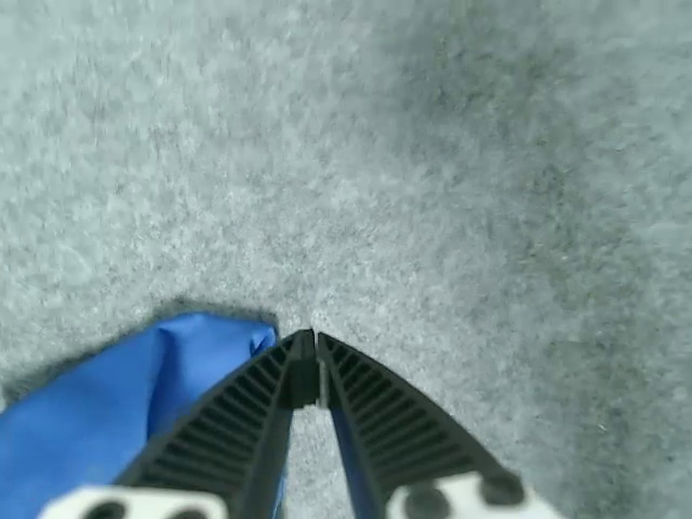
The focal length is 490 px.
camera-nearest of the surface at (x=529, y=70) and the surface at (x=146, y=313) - The surface at (x=529, y=70).
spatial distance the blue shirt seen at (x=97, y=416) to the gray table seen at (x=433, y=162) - 19.0 centimeters.
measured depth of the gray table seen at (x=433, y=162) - 22.7 centimeters.
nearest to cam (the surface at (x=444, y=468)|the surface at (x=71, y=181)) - The surface at (x=444, y=468).
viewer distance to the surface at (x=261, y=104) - 22.9 centimeters.
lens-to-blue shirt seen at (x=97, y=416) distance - 21.8 centimeters.
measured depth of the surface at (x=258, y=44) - 22.5 centimeters.
